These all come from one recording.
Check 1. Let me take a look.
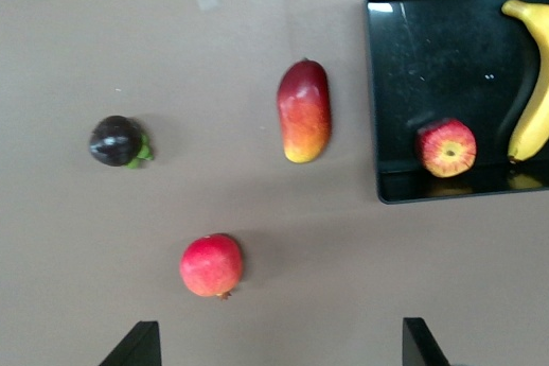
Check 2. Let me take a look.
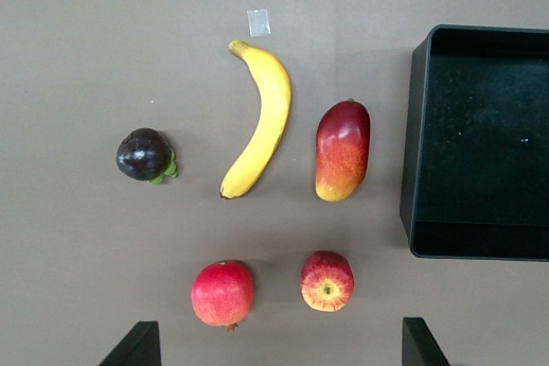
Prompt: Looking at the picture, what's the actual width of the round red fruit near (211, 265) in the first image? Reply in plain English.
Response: I'd say 3.2 inches.

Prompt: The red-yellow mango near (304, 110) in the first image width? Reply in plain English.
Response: 2.4 inches or so.

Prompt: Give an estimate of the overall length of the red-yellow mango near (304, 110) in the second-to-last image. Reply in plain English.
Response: I'd say 4.6 inches.

